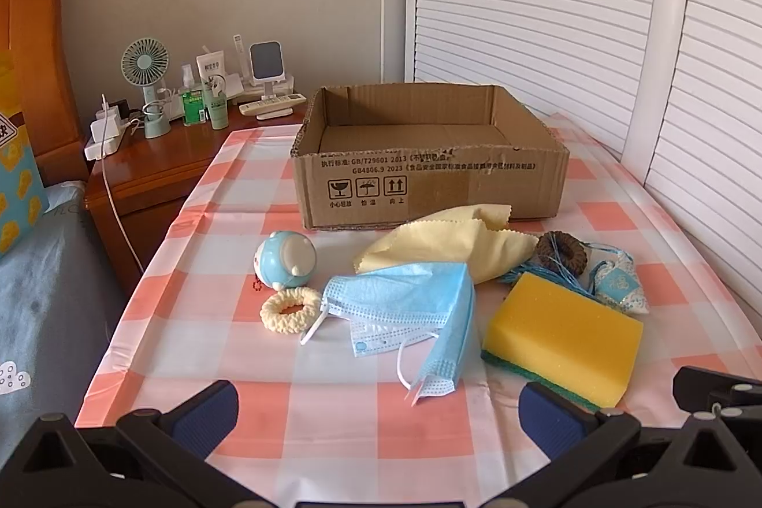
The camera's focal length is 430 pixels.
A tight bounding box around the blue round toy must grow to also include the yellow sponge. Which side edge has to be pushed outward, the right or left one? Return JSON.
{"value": "right"}

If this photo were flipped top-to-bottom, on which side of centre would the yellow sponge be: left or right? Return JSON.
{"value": "right"}

